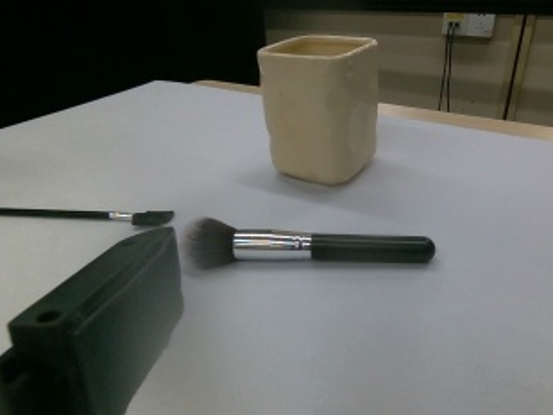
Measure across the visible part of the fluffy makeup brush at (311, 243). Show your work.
Actual size ≈ 15.4 cm
Edges: (188, 243), (432, 243)
Apparent size = 432 - 188 = 244 px
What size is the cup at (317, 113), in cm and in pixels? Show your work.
Actual size ≈ 13.4 cm
Edges: (317, 36), (317, 181)
Apparent size = 181 - 36 = 145 px
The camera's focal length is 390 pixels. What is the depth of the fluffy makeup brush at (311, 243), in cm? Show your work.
Depth = focal length × actual size / apparent size = 390 × 15.4 / 244 = 24.6 cm
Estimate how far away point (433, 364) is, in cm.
18.8
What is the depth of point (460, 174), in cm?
34.4
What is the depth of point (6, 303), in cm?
23.7
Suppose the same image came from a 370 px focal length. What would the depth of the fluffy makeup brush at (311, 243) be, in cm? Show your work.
Depth = focal length × actual size / apparent size = 370 × 15.4 / 244 = 23.4 cm
